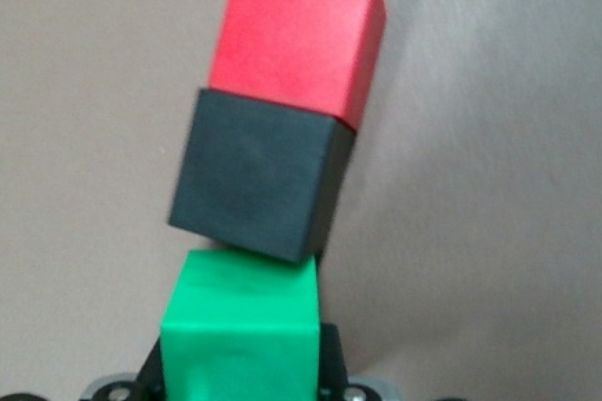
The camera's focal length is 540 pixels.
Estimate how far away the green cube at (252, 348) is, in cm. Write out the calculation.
Real size ≈ 3.4 cm
Endpoints: (162, 348), (318, 348)
Size in pixels = 318 - 162 = 156 px
Depth = focal length * real size / size in pixels = 540 * 3.4 / 156 = 11.8 cm
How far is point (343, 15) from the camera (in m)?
0.133
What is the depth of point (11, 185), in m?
0.197
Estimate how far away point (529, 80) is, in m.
0.153
